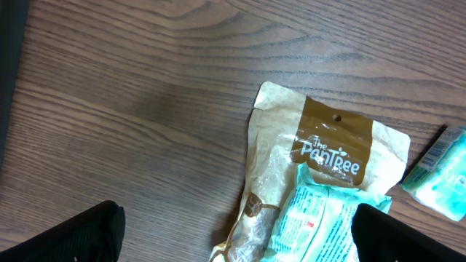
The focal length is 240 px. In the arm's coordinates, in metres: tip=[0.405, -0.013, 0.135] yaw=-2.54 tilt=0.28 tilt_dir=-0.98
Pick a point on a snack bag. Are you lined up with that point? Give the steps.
Snack bag: at (352, 149)
Spot straight below the gripper: (232, 141)
Gap right in the picture ≈ 0.106 m
Gap up in the picture ≈ -0.001 m
Picture right, in the arm's axes = (cos(yaw), sin(yaw)) = (cos(-2.54), sin(-2.54)) = (-0.824, -0.566)
Picture up, in the arm's axes = (-sin(yaw), cos(yaw)) = (0.566, -0.824)
Move = gap right · picture right + gap up · picture up = 0.106 · (-0.824, -0.566) + (-0.001) · (0.566, -0.824) = (-0.088, -0.059) m
Target = tip + move = (0.405, -0.013) + (-0.088, -0.059) = (0.317, -0.072) m
Length of the move = √((-0.088)² + (-0.059)²) = 0.106 m
Lined up (within 0.02 m)? 0.106 ≥ 0.02, so no
